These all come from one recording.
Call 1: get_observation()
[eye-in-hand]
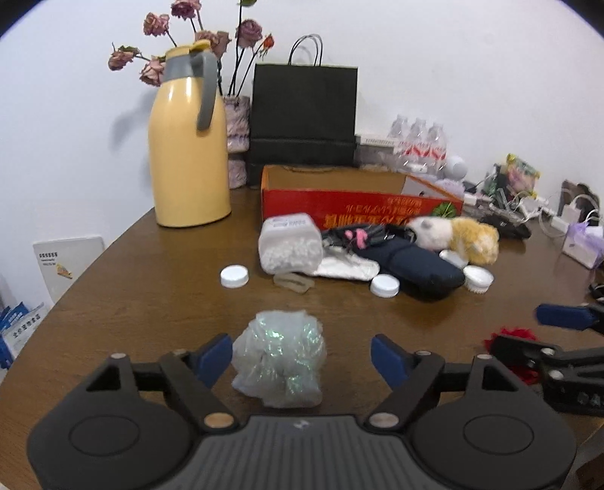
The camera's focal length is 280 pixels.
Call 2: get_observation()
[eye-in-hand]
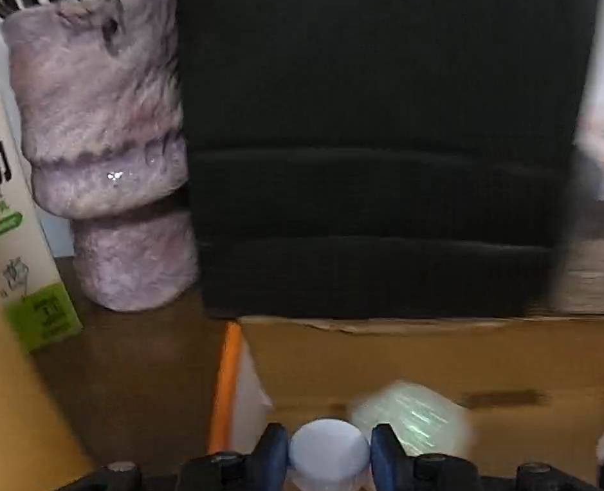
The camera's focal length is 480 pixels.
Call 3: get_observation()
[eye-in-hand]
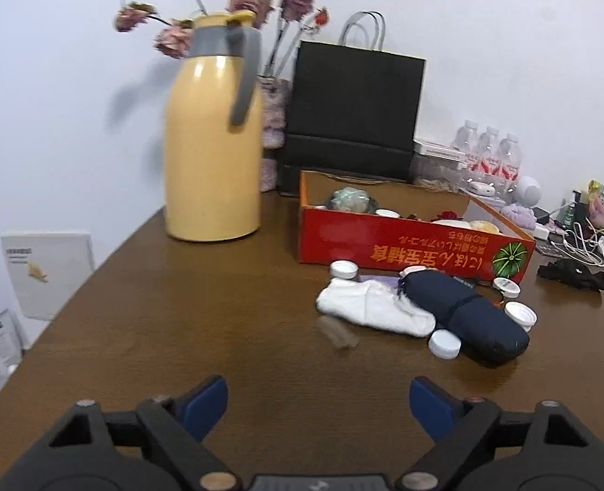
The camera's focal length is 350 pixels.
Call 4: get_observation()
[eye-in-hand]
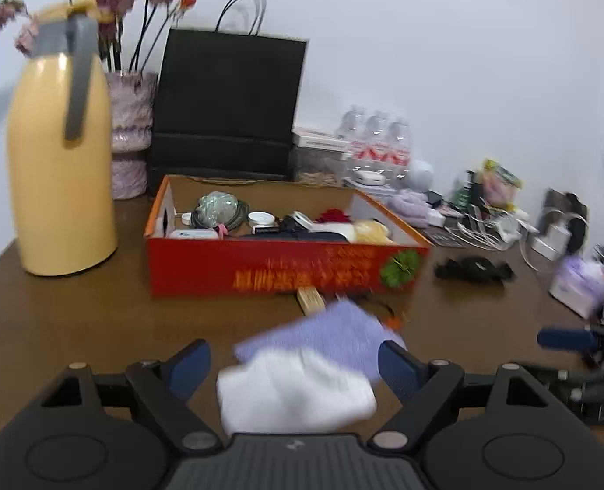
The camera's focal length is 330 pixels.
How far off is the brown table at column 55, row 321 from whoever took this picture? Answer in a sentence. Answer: The brown table at column 55, row 321 sits 9.4 in from the camera.
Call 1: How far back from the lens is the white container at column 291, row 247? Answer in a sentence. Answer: The white container at column 291, row 247 lies at roughly 11.1 in from the camera.
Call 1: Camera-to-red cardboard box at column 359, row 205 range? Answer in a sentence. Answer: The distance from the camera to the red cardboard box at column 359, row 205 comes out to 15.3 in.
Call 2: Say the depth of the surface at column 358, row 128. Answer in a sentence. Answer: The distance from the camera to the surface at column 358, row 128 comes out to 11.1 in.
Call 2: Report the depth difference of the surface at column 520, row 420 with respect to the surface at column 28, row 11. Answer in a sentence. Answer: Measured from the camera, the surface at column 520, row 420 sits behind the surface at column 28, row 11 by 1.4 in.
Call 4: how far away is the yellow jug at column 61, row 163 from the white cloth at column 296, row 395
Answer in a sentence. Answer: Measured in 3D, the distance from the white cloth at column 296, row 395 to the yellow jug at column 61, row 163 is 12.2 in.
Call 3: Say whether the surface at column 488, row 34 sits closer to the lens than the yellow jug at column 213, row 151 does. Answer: No.
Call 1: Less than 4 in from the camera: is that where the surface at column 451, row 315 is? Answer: No.
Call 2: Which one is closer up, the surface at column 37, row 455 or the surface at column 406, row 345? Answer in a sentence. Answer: Between the surface at column 37, row 455 and the surface at column 406, row 345, the one more in the foreground is the surface at column 37, row 455.
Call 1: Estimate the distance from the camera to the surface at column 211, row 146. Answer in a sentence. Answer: The distance from the camera to the surface at column 211, row 146 is 15.3 in.
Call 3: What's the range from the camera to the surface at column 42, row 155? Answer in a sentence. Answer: The estimated depth of the surface at column 42, row 155 from the camera is 29.5 in.
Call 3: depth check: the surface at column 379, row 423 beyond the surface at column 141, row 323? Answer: No.
